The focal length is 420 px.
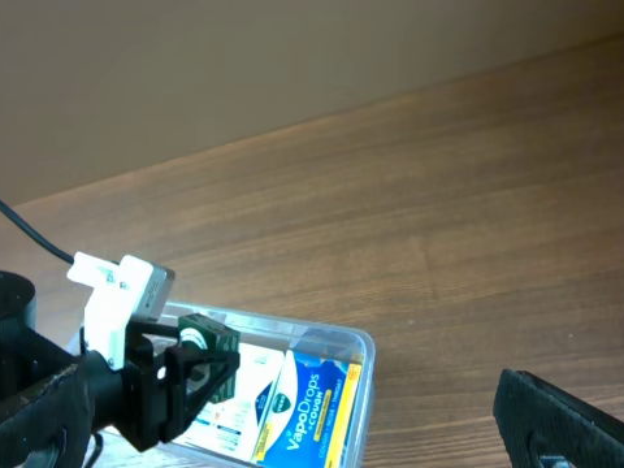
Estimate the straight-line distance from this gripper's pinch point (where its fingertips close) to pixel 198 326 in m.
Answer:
0.274

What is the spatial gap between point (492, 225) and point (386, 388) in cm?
23.5

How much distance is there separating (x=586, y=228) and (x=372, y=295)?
255mm

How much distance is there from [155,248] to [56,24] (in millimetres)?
337

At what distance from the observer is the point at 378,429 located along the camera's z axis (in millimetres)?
408

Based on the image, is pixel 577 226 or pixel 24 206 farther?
pixel 24 206

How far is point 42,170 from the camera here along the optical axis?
75.3cm

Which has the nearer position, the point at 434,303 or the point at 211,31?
the point at 434,303

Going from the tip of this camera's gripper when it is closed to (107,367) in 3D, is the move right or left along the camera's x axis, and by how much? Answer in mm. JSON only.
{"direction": "left", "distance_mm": 140}

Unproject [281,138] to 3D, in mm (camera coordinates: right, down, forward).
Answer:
(-52, -163, 720)

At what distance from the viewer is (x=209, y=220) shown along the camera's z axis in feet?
2.106

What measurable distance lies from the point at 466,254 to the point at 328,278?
167 millimetres

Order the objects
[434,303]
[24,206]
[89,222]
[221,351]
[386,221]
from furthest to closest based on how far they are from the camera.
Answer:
1. [24,206]
2. [89,222]
3. [386,221]
4. [434,303]
5. [221,351]

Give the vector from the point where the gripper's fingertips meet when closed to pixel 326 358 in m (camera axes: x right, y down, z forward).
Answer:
(0.017, 0.091, 0.332)

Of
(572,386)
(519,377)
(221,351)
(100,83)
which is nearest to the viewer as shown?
(519,377)

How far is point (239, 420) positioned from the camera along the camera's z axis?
0.404 meters

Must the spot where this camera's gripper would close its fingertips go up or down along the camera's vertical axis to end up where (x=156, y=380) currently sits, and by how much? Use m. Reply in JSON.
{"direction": "down", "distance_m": 0.065}

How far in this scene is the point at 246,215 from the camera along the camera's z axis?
630 millimetres

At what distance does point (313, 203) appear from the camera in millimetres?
611

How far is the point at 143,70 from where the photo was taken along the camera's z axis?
24.81 inches

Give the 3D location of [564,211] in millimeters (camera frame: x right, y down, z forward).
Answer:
(300, -27, 503)

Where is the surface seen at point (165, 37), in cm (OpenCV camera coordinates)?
(-20.9, -28.1, 59.4)

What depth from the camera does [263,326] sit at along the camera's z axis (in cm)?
42.4

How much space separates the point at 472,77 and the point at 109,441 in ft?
2.389

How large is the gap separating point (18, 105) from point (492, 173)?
719 mm

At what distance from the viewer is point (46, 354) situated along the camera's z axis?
24.6 centimetres
